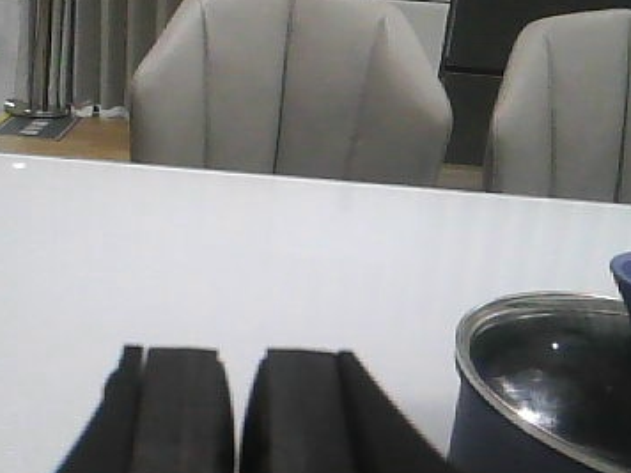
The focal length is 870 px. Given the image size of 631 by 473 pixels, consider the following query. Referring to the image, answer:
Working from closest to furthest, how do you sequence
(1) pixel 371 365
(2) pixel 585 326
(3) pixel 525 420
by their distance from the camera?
(3) pixel 525 420 < (2) pixel 585 326 < (1) pixel 371 365

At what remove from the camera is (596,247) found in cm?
81.6

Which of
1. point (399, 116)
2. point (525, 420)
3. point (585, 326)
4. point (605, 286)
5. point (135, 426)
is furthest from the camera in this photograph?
point (399, 116)

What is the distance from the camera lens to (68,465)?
0.302ft

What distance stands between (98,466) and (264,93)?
1.198m

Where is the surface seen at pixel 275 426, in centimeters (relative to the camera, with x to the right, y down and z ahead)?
(-0.5, 2.2, 10.3)

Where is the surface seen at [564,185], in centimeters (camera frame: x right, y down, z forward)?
(36.0, -7.5, 130.6)

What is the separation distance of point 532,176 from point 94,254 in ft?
2.468

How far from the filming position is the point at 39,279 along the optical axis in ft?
2.054

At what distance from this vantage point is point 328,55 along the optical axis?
126.6 cm

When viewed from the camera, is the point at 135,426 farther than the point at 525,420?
No

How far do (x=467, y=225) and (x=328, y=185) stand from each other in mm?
153

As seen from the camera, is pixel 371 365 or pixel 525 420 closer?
pixel 525 420

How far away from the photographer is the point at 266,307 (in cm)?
62.3

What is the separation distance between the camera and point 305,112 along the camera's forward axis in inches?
50.30

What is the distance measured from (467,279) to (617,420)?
37.1 centimetres

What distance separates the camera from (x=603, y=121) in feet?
4.299

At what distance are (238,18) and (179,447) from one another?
1.190 metres

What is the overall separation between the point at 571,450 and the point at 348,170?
3.168 feet

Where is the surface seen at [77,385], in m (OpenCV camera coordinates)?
(-0.137, 0.086, 0.498)

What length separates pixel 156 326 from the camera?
578 millimetres

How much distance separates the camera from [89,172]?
2.850 ft

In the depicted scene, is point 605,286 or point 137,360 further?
point 605,286
